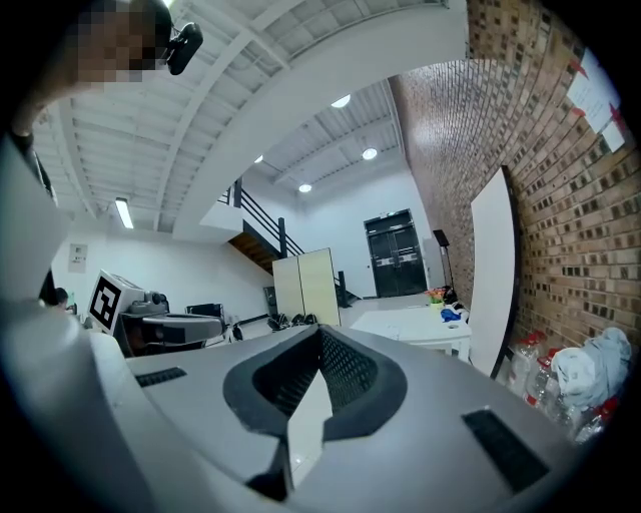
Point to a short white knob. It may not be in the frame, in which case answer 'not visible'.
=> not visible
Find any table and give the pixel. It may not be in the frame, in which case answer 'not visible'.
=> <411, 324>
